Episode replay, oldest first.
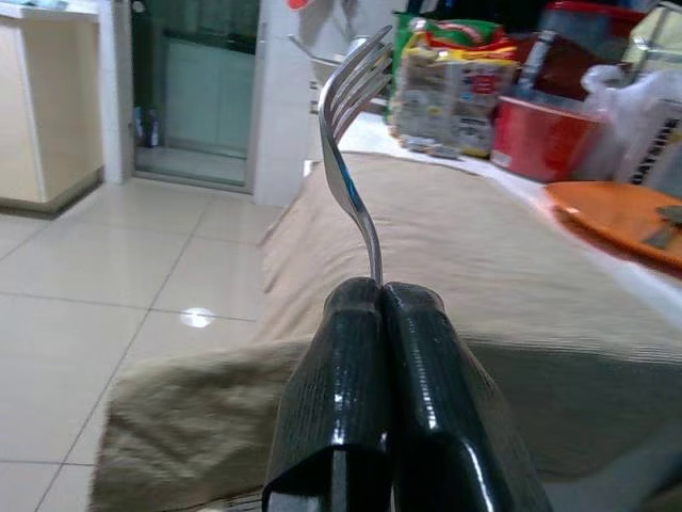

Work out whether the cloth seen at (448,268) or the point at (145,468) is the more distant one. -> cloth seen at (448,268)
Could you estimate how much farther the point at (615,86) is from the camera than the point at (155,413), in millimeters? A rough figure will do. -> 315
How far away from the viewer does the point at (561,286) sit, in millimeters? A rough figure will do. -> 261
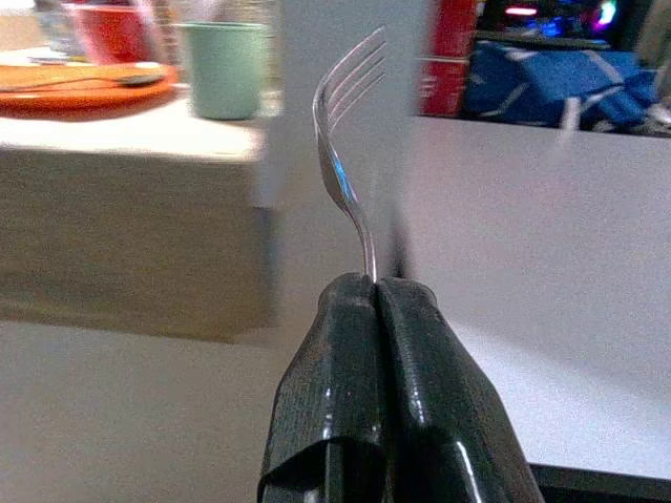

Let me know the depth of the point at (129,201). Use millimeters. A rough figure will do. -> 306
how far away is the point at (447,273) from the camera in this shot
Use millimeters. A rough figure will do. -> 336
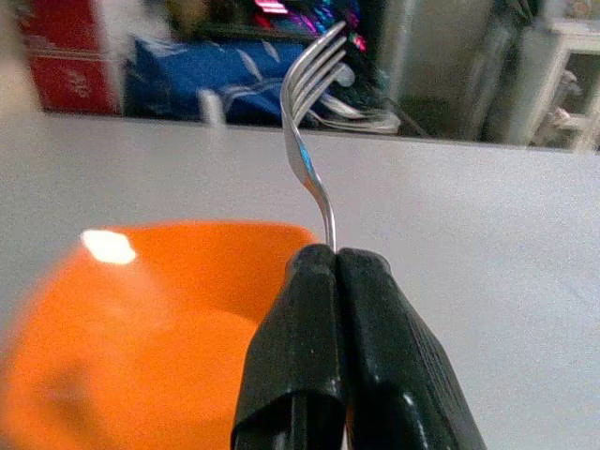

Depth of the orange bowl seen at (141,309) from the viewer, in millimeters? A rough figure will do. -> 259
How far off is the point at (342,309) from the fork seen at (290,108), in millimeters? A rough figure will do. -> 78
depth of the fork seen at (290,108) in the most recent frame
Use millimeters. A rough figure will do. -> 126
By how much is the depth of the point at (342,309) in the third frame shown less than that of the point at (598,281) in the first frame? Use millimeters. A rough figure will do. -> 209
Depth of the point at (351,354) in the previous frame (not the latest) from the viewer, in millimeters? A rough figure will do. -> 65
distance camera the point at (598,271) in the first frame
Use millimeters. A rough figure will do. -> 298
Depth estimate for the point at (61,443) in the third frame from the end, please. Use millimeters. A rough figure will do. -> 830
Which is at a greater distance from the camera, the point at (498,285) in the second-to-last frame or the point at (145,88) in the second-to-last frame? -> point at (145,88) in the second-to-last frame
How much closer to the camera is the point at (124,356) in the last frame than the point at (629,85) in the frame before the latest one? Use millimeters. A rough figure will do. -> 588
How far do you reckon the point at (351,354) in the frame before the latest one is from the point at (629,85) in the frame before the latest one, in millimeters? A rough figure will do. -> 1014
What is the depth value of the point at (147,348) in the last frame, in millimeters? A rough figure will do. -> 251
